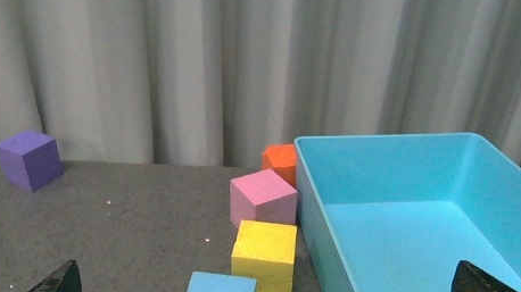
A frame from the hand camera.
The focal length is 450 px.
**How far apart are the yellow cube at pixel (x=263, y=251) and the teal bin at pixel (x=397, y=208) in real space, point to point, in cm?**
25.7

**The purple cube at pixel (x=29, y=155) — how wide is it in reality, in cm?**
8.2

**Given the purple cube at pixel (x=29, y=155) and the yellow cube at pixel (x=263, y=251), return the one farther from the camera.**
purple cube

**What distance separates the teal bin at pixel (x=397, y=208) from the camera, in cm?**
60.7

